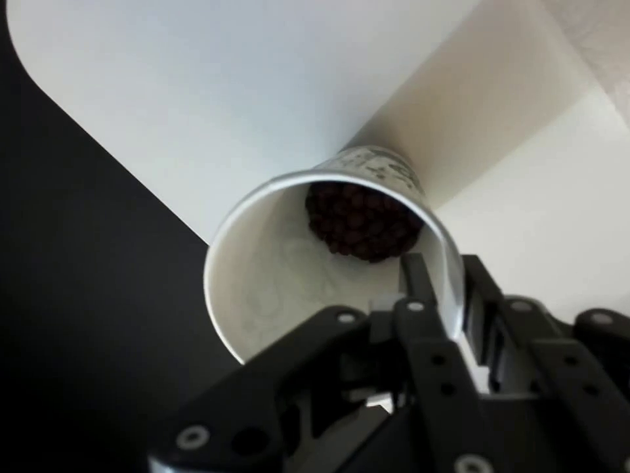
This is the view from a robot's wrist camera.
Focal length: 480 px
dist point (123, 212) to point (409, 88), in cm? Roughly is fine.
18 cm.

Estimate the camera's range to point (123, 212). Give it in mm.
294 mm.

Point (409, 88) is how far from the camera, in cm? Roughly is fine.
24 cm.

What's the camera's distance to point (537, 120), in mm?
237 mm.

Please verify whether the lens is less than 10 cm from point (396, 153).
No.

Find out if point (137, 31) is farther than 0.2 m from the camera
Yes.

